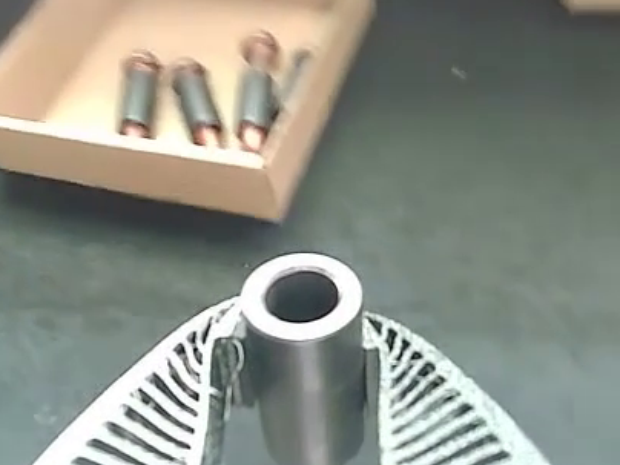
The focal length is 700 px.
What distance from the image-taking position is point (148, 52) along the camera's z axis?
0.37m

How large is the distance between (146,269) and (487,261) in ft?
0.50

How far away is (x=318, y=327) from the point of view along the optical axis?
11.1 centimetres

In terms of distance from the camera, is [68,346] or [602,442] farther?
[68,346]

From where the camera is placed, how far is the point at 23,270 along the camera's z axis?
33.0cm

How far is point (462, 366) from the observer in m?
0.27

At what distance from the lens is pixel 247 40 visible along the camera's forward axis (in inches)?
14.60

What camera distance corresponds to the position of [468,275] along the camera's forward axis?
293 millimetres

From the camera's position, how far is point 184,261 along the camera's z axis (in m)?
0.32

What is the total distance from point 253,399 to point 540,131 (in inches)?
9.64

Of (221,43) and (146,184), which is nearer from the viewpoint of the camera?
(146,184)

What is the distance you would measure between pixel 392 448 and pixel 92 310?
0.24 m

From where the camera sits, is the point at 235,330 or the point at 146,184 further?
the point at 146,184

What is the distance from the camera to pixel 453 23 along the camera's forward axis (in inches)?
14.77

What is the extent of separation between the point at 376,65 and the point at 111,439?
0.994 ft

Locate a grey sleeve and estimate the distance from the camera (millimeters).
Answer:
[303, 402], 120 millimeters

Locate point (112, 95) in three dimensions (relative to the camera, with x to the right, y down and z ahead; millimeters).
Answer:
(-106, -73, 374)

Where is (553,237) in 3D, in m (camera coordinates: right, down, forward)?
(0.103, 0.002, 0.295)
